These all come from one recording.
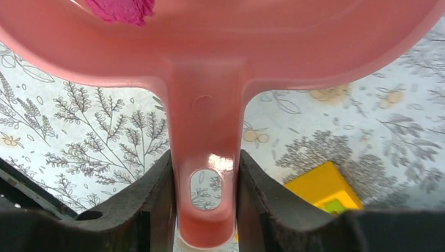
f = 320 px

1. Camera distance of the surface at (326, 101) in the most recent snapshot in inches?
About 9.1 inches from the camera.
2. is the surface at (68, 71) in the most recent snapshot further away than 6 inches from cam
No
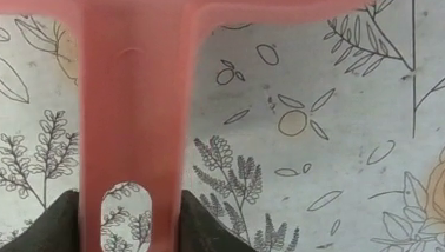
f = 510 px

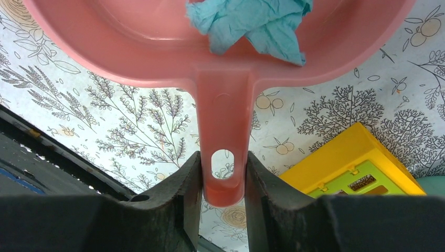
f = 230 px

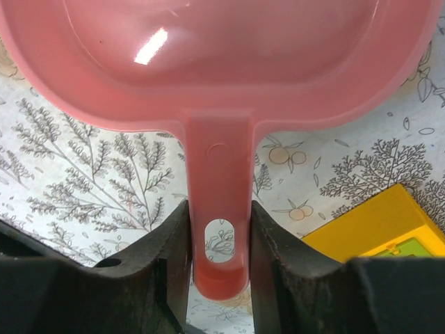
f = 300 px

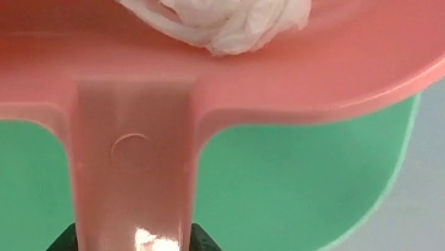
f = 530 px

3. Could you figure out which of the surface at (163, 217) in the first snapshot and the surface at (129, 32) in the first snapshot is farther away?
The farther one is the surface at (129, 32) in the first snapshot.
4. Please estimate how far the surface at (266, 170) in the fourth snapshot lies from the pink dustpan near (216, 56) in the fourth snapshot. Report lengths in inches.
Looks like 2.8 inches.
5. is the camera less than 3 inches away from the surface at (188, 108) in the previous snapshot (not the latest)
No
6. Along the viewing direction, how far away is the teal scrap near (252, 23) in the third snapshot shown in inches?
It's 3.7 inches away.
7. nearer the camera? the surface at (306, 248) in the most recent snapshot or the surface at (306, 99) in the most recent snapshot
I'd say the surface at (306, 99) in the most recent snapshot.
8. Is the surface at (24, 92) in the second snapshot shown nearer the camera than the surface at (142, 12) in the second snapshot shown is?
No
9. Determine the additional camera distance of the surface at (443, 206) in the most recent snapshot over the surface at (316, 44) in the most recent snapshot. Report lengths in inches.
Close to 6.8 inches.
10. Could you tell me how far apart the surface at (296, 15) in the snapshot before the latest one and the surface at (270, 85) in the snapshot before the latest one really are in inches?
approx 1.1 inches
